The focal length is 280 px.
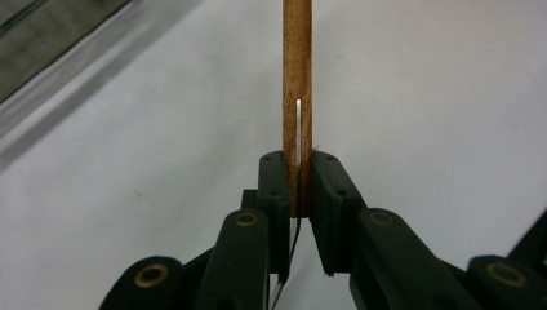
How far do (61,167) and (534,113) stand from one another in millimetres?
257

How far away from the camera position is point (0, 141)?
13.6 centimetres

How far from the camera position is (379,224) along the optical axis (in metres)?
0.068

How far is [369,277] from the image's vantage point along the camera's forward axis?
2.56 inches

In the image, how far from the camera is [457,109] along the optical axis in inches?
6.15

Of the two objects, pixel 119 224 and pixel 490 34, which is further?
pixel 490 34

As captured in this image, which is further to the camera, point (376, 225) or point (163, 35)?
point (163, 35)

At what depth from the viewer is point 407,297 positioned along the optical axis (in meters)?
0.047

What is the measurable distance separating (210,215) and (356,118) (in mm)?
92

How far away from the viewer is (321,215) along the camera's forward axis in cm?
8.1

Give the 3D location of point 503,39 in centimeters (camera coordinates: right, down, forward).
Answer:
(13.6, -6.8, 16.3)

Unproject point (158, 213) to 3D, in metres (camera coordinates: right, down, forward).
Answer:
(-0.057, 0.029, 0.138)

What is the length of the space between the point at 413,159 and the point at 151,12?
0.531ft

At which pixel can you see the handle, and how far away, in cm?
[297, 63], 8.5 cm

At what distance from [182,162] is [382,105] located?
111 millimetres

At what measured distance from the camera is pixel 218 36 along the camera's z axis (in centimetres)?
15.1

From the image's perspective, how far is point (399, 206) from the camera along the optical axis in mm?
148

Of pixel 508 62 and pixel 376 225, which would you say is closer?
pixel 376 225
